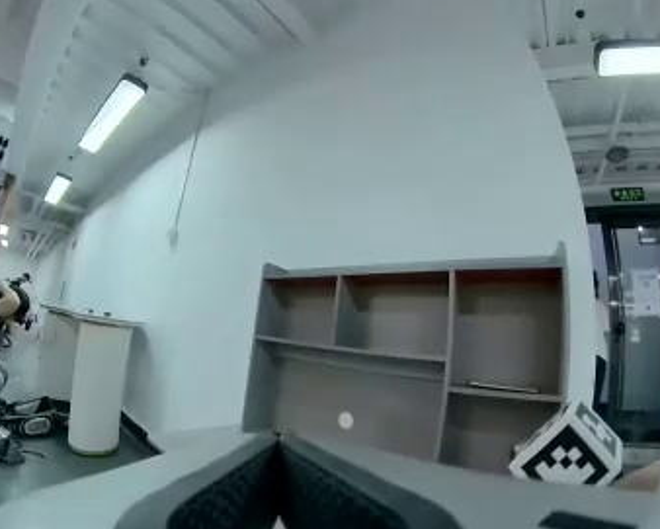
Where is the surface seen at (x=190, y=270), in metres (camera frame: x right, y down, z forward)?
(-0.785, 0.028, 1.538)

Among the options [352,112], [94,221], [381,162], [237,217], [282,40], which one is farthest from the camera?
[94,221]

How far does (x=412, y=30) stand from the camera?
1.137 m

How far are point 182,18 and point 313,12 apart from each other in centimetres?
85.2

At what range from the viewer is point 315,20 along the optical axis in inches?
56.40

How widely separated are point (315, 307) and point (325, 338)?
119 mm

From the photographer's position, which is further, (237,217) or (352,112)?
(237,217)

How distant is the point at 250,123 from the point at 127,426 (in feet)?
7.102

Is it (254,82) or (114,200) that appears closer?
(254,82)

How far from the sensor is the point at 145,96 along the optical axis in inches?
80.38

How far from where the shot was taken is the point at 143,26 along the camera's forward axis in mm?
1426

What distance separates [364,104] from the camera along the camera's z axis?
117.2 cm

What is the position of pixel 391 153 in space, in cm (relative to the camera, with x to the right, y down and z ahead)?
(22.8, -40.1, 104.9)

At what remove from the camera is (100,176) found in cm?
321.9

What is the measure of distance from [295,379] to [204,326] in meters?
0.630

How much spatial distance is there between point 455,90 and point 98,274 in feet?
11.129

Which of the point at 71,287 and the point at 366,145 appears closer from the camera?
the point at 366,145

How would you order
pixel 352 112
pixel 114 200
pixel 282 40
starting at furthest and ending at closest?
pixel 114 200
pixel 282 40
pixel 352 112

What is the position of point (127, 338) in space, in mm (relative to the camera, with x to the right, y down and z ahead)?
(-1162, 430, 1420)

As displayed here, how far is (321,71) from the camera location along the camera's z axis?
1379 mm

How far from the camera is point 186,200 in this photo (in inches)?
69.75

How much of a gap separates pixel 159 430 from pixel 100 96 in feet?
9.142

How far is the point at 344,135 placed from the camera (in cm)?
118.4
